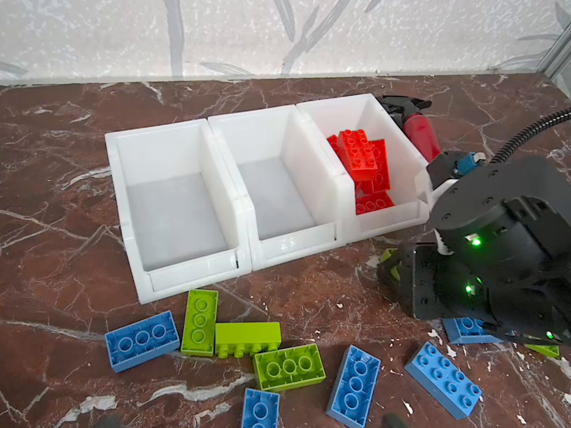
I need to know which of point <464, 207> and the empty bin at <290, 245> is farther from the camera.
empty bin at <290, 245>
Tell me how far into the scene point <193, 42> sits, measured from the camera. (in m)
0.602
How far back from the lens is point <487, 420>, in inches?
14.3
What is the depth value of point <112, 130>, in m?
0.498
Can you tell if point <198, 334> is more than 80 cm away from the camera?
nope
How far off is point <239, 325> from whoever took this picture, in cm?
33.5
